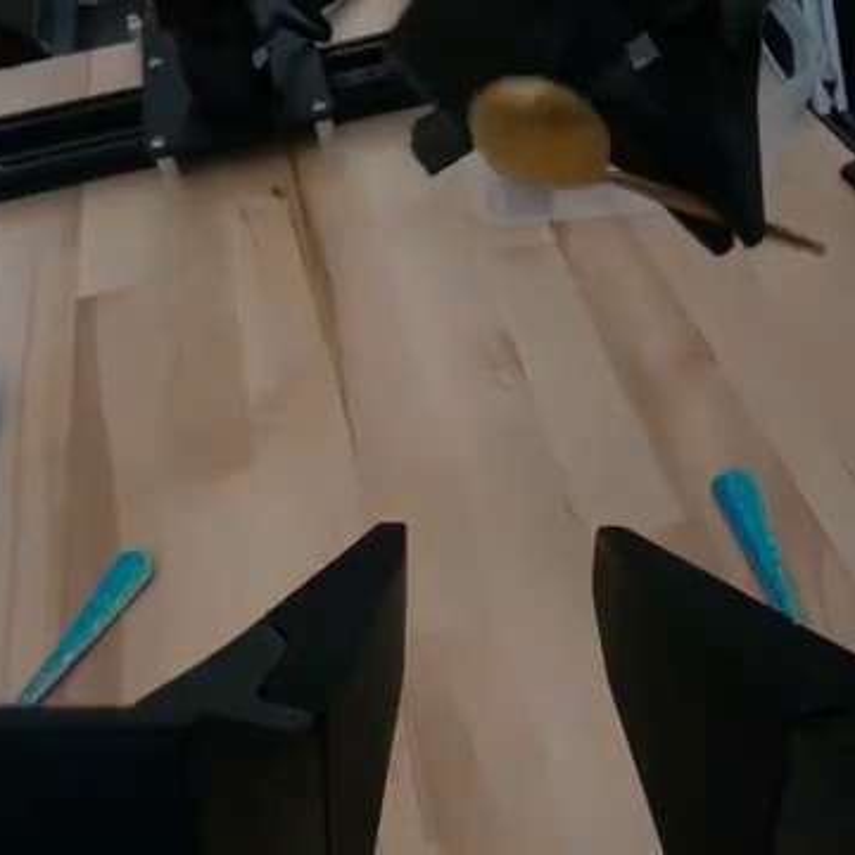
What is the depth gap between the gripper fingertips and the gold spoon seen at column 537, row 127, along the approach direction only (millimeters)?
126 millimeters

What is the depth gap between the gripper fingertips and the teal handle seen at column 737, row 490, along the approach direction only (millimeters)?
210 millimeters

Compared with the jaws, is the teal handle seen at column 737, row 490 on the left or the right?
right

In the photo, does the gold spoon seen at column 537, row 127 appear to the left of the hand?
nope

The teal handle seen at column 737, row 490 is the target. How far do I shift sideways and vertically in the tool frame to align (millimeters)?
117 millimeters to the right, then 82 millimeters down

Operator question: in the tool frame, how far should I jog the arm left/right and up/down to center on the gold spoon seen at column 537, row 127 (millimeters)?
15 millimeters to the right, then 63 millimeters up

